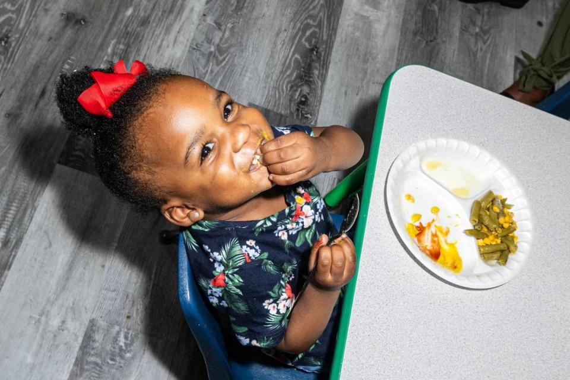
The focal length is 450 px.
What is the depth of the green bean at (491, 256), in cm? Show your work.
Edges: (480, 256), (501, 254)
Physical size ~ 3.9 cm
Size in the image = sqrt((501 - 480)**2 + (256 - 254)**2) = 21 px
Depth = focal length * physical size / size in the image = 450 * 3.9 / 21 = 83.6 cm
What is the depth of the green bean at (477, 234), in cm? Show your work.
Edges: (465, 229), (485, 237)
Physical size ~ 4.1 cm
Size in the image = sqrt((485 - 465)**2 + (237 - 229)**2) = 22 px
Depth = focal length * physical size / size in the image = 450 * 4.1 / 22 = 83.9 cm
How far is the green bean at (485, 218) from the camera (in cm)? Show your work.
Edges: (479, 211), (491, 227)
Physical size ~ 3.9 cm
Size in the image = sqrt((491 - 479)**2 + (227 - 211)**2) = 20 px
Depth = focal length * physical size / size in the image = 450 * 3.9 / 20 = 87.8 cm
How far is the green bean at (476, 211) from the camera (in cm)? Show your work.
Edges: (477, 200), (473, 225)
Physical size ~ 5.1 cm
Size in the image = sqrt((477 - 473)**2 + (225 - 200)**2) = 25 px
Depth = focal length * physical size / size in the image = 450 * 5.1 / 25 = 91.8 cm
